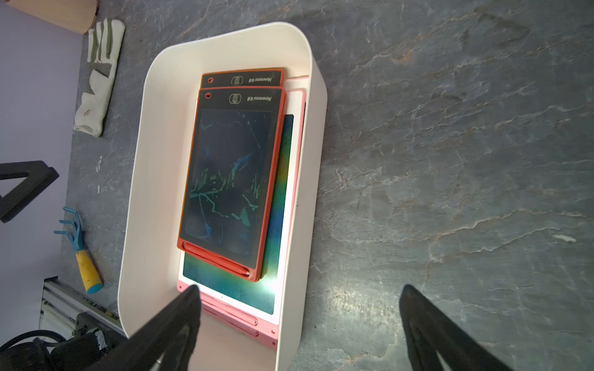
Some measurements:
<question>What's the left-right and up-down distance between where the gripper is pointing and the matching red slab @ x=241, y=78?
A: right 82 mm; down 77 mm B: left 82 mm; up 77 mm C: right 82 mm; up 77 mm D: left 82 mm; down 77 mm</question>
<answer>B</answer>
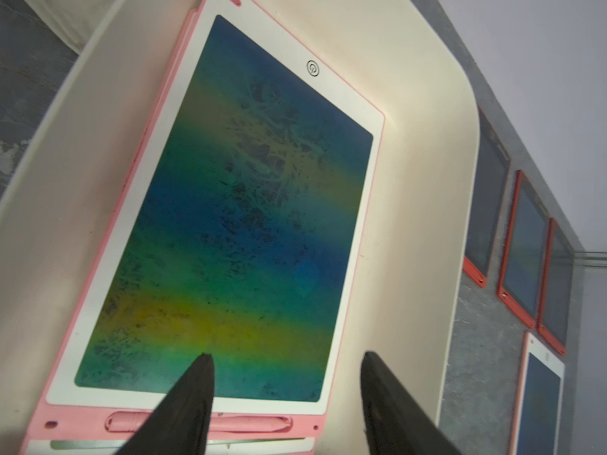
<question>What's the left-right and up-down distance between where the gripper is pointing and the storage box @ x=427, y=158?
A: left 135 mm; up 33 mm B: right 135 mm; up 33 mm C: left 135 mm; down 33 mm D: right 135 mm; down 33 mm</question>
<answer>B</answer>
